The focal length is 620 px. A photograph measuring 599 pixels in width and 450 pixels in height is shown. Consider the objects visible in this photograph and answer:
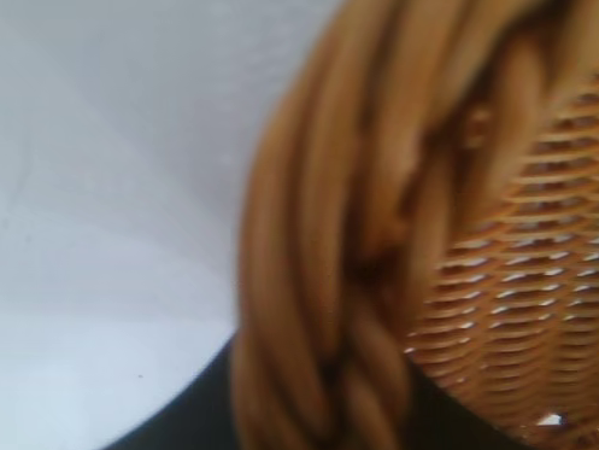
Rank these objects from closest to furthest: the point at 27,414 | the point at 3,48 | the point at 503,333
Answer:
the point at 3,48 → the point at 503,333 → the point at 27,414

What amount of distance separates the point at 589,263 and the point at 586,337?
0.026 metres

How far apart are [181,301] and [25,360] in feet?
0.161

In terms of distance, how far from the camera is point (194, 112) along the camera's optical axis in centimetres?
17.4

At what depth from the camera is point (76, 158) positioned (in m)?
0.171

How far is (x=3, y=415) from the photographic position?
20.0 cm

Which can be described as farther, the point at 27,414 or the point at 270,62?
the point at 27,414

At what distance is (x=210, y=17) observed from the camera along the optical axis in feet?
0.541

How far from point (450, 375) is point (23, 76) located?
141 mm

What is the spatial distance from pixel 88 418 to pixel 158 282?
55mm

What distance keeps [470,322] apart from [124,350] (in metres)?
0.108

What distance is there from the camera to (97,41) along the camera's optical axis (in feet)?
0.526

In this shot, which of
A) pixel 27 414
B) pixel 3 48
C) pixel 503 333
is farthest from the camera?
pixel 27 414

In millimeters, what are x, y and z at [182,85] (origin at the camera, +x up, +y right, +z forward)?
(38, -32, 170)

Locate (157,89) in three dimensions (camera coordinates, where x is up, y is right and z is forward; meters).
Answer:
(0.036, -0.038, 0.169)

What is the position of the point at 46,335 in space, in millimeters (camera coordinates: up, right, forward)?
(-33, -76, 192)

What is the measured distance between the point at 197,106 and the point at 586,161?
104 mm

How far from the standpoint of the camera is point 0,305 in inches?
7.23

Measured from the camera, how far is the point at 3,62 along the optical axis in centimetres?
15.7

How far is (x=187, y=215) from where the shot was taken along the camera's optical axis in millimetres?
187

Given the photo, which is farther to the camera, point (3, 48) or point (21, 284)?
point (21, 284)

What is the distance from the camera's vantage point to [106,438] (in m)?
0.215
